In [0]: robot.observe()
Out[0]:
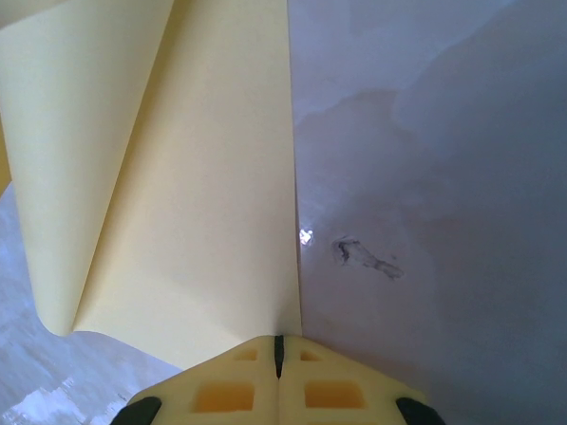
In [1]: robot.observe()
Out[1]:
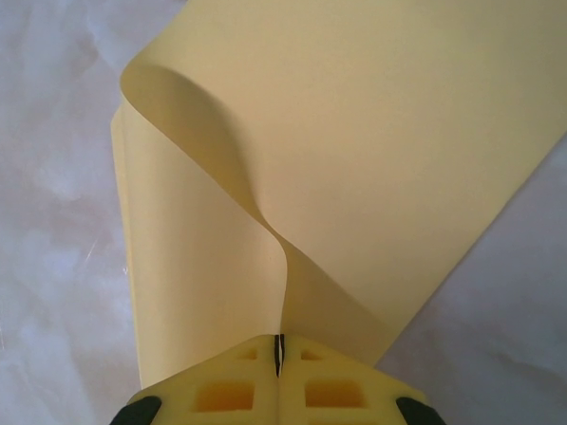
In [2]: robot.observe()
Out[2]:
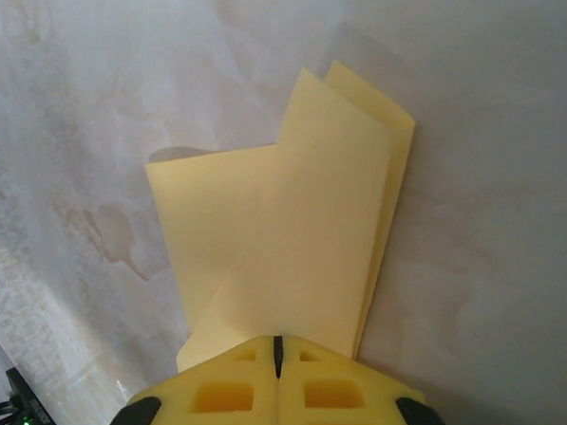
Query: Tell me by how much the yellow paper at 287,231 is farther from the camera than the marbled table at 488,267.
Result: 0.022 m.
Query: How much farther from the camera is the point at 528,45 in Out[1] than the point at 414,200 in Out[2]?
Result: 0.023 m.
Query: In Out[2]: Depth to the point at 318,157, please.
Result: 0.069 m.
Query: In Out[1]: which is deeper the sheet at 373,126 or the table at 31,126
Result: The table.
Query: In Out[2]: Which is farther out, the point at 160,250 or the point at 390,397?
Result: The point at 160,250.
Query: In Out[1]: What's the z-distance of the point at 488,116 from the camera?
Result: 0.085 m.
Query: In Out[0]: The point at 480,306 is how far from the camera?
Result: 0.065 m.
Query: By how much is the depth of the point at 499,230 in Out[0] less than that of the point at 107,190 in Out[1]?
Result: 0.051 m.
